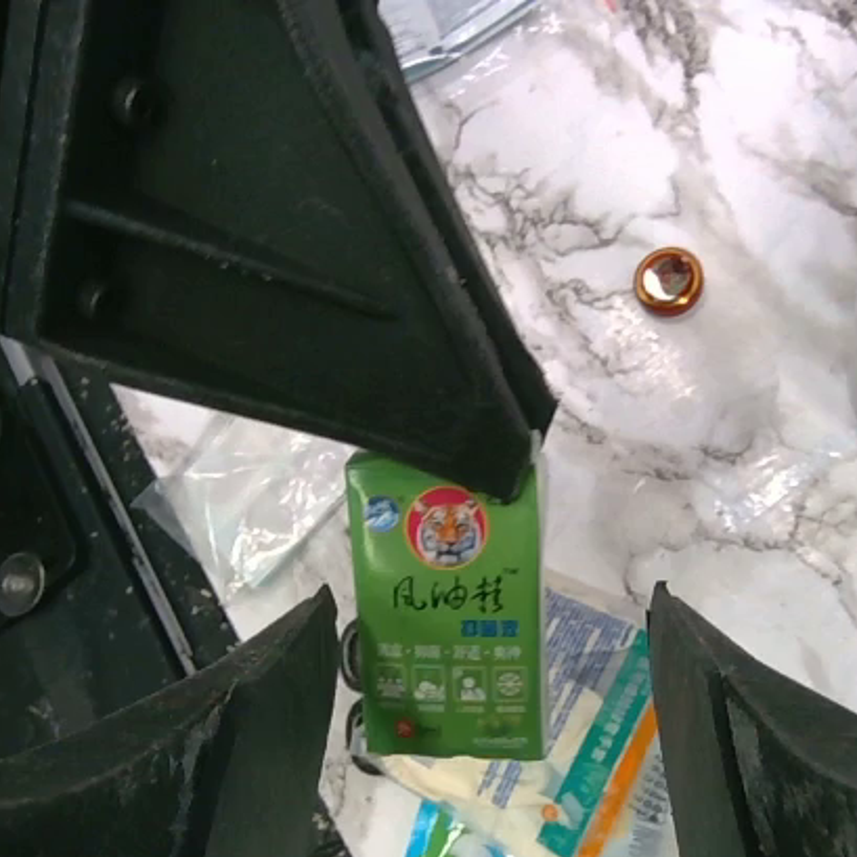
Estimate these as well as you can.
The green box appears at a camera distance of 150 millimetres.
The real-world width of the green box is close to 34 millimetres.
